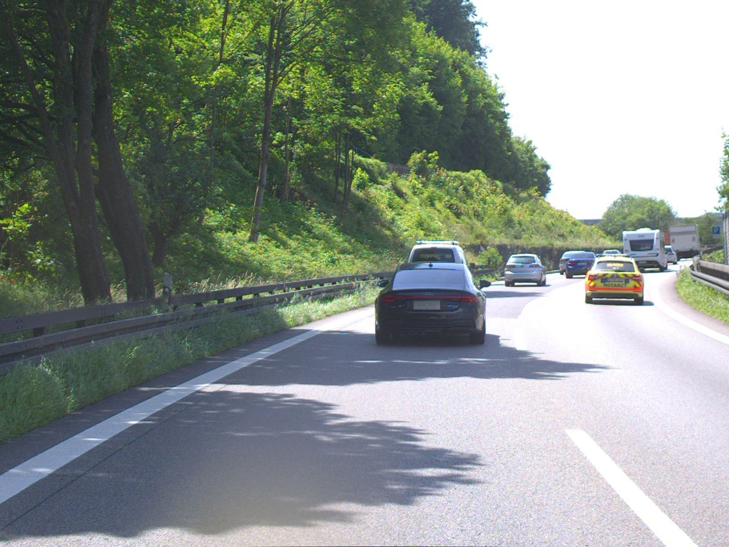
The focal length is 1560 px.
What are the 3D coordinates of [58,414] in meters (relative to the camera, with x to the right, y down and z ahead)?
(-2.76, 1.26, 14.07)

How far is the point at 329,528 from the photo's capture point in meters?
8.81

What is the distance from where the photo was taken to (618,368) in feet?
71.3

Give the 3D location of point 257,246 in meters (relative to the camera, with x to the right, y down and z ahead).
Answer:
(-4.32, -1.08, 62.98)

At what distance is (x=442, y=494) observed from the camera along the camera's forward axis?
1009 centimetres

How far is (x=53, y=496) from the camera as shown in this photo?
9.83 meters

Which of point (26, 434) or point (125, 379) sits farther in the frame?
point (125, 379)

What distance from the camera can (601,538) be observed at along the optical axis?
863 centimetres

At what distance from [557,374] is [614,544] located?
12244 millimetres

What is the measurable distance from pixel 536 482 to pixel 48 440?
4284 millimetres

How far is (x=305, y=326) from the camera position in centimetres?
3281

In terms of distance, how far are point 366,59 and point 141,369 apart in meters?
49.0

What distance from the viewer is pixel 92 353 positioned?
16239mm

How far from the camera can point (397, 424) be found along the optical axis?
572 inches

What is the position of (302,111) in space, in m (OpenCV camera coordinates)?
(-2.90, -7.56, 73.43)

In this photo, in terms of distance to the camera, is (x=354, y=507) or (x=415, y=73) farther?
(x=415, y=73)

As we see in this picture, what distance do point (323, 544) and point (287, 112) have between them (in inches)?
2265

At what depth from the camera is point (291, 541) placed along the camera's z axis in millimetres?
8402

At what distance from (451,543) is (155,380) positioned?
10523mm

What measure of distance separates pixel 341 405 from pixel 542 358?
807cm

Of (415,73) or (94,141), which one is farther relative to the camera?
(415,73)

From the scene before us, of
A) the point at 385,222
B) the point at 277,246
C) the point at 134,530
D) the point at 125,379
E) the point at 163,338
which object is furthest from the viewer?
the point at 385,222

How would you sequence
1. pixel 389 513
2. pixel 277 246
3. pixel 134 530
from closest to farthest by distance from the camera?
pixel 134 530, pixel 389 513, pixel 277 246
